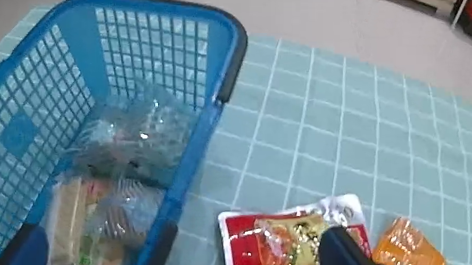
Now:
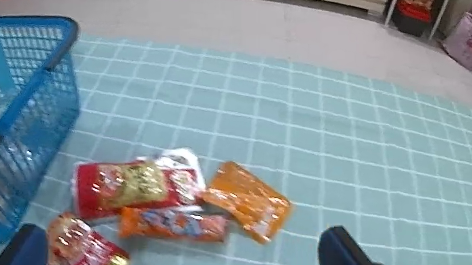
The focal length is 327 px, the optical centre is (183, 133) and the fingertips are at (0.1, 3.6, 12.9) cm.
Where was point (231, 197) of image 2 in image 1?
[398, 259]
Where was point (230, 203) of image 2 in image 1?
out of view
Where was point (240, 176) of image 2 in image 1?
[406, 232]
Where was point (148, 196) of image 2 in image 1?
[322, 264]
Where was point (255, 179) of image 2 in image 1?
[418, 235]
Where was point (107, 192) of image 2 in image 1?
[273, 260]
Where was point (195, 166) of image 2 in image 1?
[363, 221]
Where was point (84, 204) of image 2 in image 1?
out of view
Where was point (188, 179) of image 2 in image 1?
[359, 238]
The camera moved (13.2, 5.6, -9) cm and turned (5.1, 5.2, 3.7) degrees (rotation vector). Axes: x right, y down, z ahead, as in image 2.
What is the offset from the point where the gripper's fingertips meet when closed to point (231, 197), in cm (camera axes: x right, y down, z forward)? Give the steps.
Match in image 1: (398, 259)
Lens distortion: too large to triangulate
Estimated depth ≈ 32.3 cm
Right of the camera ≈ 4.8 cm
Down from the camera ≈ 6.5 cm
Offset = (right, down, depth) - fingertips = (4.8, 6.5, 32.3) - (0.1, 3.6, 12.9) = (4.7, 2.9, 19.4) cm
Would the fingertips close on that exact spot? no
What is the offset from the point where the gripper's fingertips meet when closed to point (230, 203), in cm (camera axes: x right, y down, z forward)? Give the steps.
Match in image 1: out of view, so can't triangulate
Estimated depth ≈ 31.9 cm
Right of the camera ≈ 4.7 cm
Down from the camera ≈ 7.0 cm
Offset = (right, down, depth) - fingertips = (4.7, 7.0, 31.9) - (0.1, 3.6, 12.9) = (4.6, 3.4, 19.0) cm
Would the fingertips close on that exact spot? no
